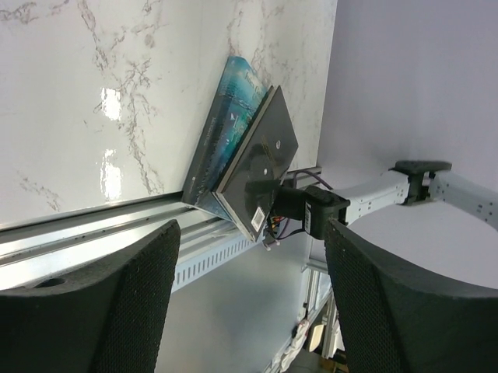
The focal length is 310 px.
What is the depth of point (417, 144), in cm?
76.0
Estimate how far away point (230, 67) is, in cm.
41.9
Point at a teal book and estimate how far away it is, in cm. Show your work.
Position in the image: (241, 92)
Opposite edges: (205, 209), (246, 60)
Size in the image = sqrt((246 - 205)**2 + (209 - 60)**2) = 155 px
Actual size ~ 21.6 cm
Distance from the camera = focal length * actual size / size in the image = 310 * 21.6 / 155 = 43.2 cm
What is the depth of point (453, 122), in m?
0.718
